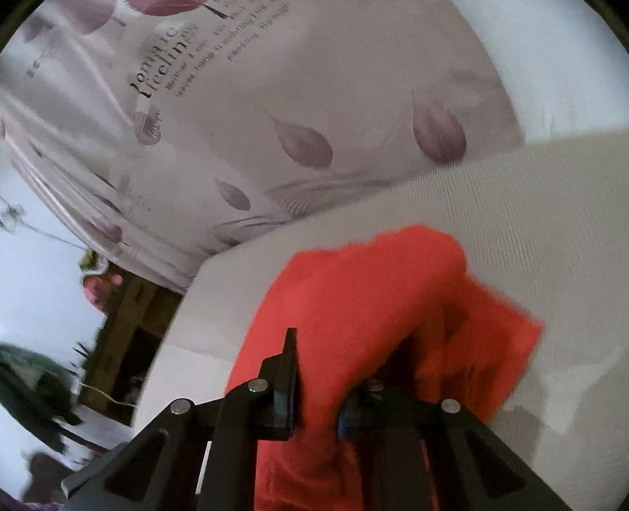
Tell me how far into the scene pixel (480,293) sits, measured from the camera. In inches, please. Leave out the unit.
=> 5.3
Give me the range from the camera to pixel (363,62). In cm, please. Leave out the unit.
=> 18.1
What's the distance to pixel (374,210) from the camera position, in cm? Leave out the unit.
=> 29.3
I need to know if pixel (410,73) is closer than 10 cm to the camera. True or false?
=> False
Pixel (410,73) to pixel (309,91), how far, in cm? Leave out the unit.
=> 10.1
